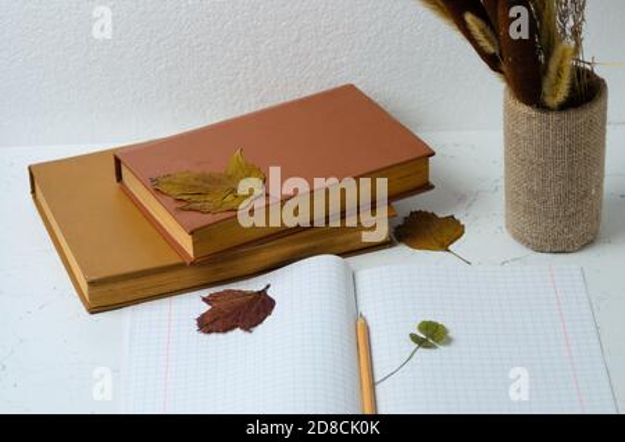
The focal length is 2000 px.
The stack of books at <215, 246> lies at a distance from the point at <592, 253> of about 0.3 m.
The camera sees the stack of books at a depth of 1.5 m.
Straight-line distance, the book with orange cover at <138, 248> to the open notebook at <393, 310>: 0.2 m.
The open notebook appears at a camera distance of 1.4 m.
The burlap twine wrap at <554, 173> and the point at <606, 42> are 0.2 m apart.
The burlap twine wrap is at a depth of 1.5 m.
Measured from the camera, the book with orange cover at <138, 248> is 1.5 m away.
